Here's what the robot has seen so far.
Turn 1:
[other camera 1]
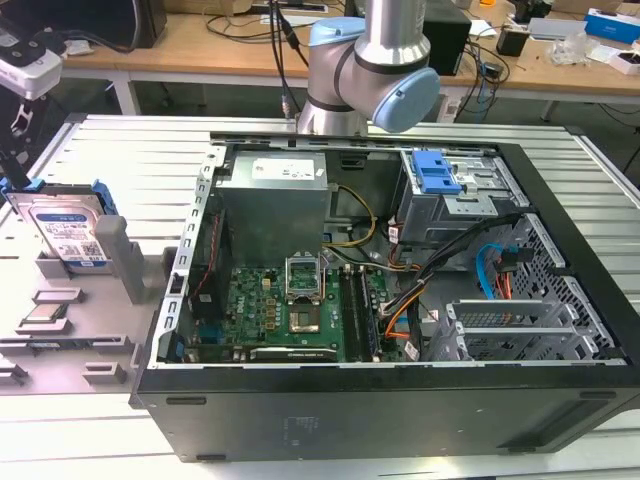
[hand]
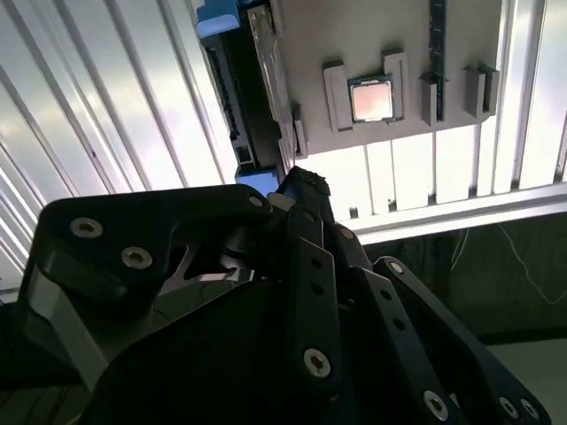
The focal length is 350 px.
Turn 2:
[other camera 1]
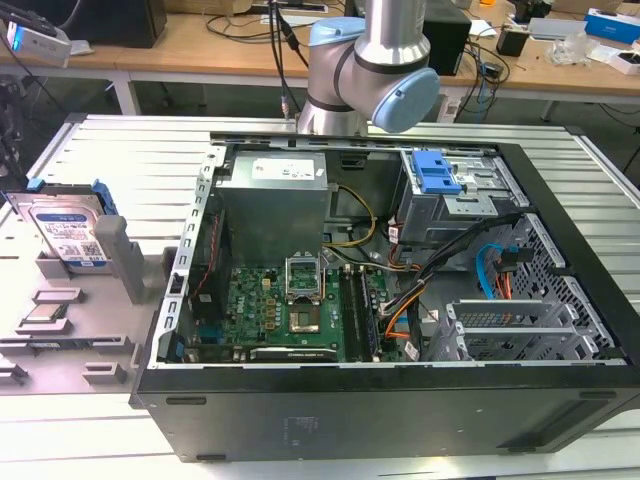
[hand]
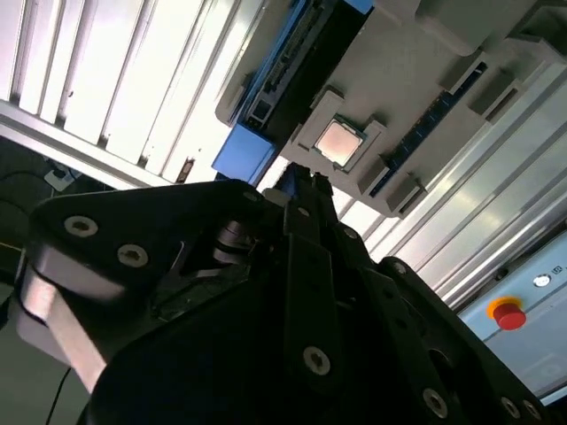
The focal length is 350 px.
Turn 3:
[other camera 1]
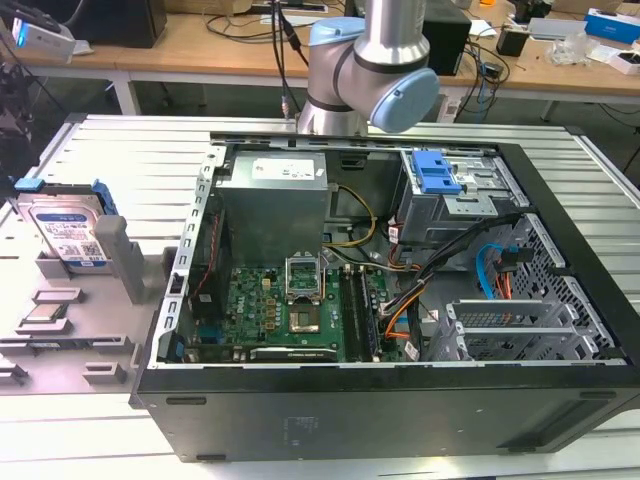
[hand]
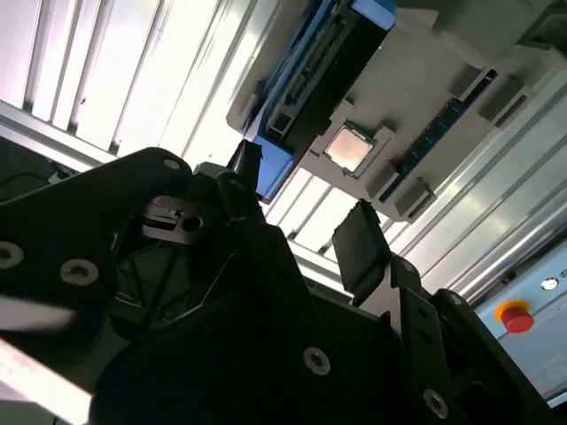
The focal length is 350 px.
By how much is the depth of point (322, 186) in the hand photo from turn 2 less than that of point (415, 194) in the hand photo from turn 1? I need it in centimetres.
20.5 centimeters
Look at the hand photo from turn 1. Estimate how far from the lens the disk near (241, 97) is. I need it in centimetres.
15.5 centimeters
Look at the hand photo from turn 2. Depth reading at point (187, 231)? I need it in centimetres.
9.3 centimeters
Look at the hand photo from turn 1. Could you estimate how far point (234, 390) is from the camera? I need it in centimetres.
6.1 centimeters
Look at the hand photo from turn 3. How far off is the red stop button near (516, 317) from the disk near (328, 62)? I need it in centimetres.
37.1 centimeters
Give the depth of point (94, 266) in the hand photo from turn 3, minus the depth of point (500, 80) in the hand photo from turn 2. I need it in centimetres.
-21.3 centimeters
